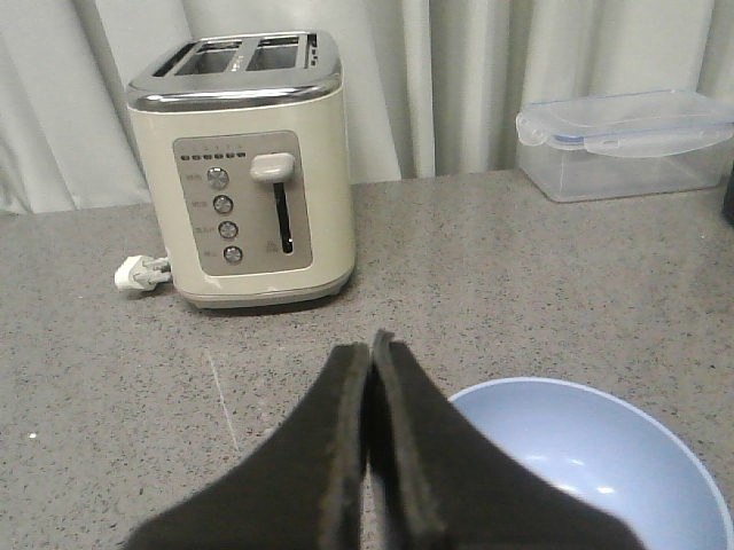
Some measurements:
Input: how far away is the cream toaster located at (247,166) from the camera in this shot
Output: Approx. 0.382 m.
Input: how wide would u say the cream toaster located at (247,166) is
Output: Approx. 0.140 m.
